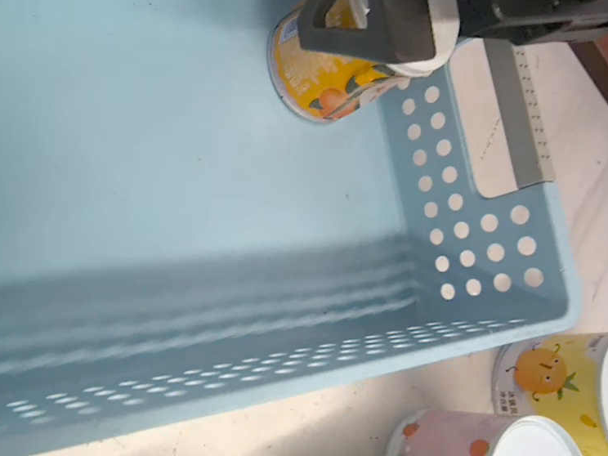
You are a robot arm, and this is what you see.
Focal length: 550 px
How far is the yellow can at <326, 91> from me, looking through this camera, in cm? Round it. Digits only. 31
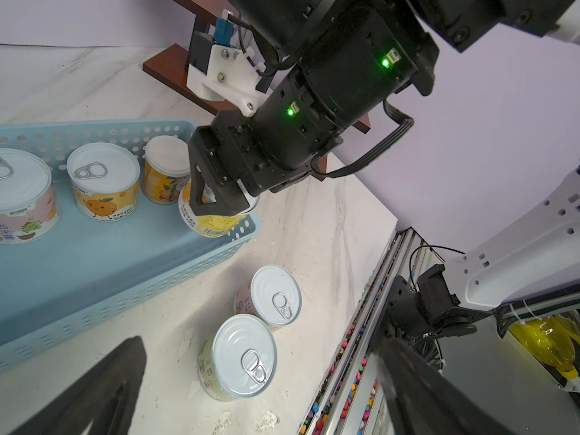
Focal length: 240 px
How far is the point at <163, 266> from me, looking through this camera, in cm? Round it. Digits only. 31
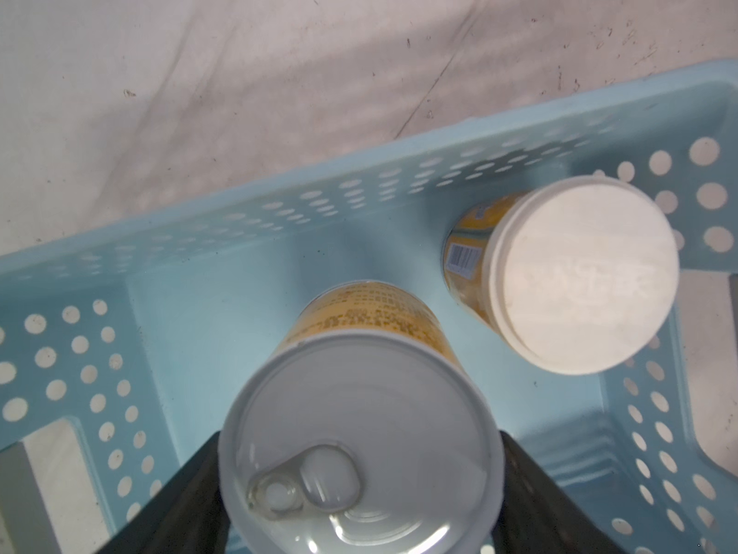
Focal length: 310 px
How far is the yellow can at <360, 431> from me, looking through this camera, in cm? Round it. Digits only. 8
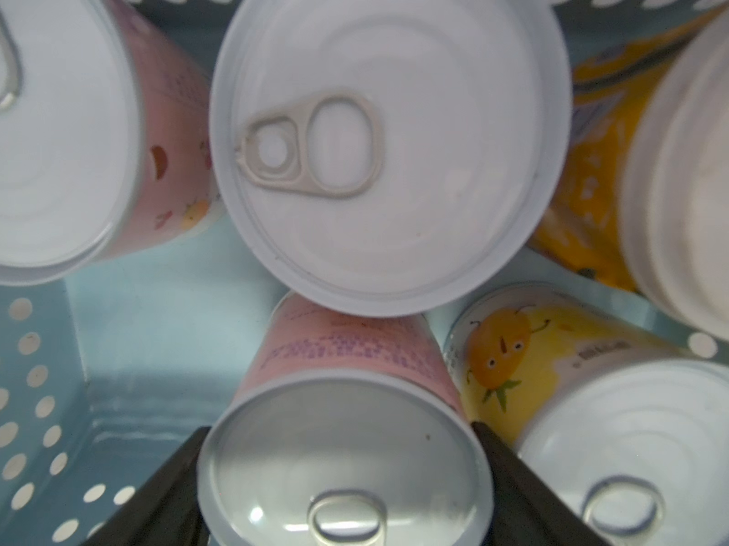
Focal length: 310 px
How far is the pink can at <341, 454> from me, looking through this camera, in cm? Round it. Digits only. 7
